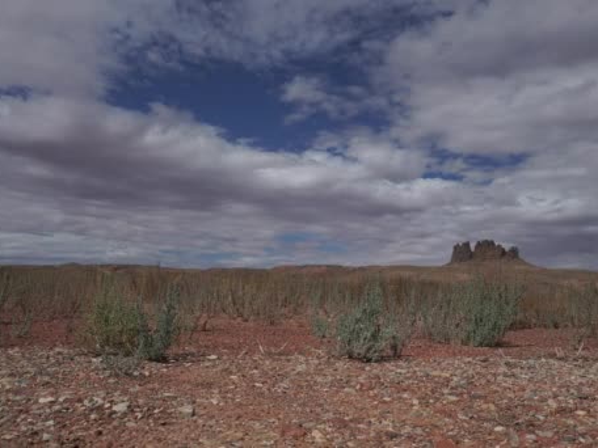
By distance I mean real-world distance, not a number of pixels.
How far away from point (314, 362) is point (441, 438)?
332 centimetres

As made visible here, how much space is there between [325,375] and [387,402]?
1.37 metres

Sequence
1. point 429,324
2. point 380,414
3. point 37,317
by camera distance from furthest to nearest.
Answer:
point 37,317 > point 429,324 > point 380,414

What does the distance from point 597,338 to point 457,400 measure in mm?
8499

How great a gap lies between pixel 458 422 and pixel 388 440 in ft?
2.51

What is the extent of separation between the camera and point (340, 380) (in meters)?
6.19

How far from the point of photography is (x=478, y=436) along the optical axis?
425 centimetres

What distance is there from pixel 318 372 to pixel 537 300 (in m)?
14.0

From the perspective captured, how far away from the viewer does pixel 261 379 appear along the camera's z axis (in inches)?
245

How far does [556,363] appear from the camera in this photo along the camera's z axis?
24.5 feet

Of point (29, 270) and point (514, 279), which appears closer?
point (514, 279)

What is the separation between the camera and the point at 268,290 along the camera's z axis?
17491 millimetres

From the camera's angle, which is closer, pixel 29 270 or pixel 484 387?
pixel 484 387

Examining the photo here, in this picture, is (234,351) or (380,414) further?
(234,351)

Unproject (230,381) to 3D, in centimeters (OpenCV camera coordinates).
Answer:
(-74, 171, 608)

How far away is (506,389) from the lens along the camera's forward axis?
561 cm

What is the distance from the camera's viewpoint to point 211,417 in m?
4.80

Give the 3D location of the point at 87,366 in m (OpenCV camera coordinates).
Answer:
(-2.56, 1.73, 6.88)

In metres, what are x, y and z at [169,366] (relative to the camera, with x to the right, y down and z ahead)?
(-1.62, 1.80, 7.11)

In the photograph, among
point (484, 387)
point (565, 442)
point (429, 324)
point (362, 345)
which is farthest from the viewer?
point (429, 324)

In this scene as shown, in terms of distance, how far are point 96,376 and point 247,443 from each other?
2765 millimetres

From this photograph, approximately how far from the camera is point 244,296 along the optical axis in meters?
16.1

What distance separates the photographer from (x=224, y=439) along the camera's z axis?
4.26 m
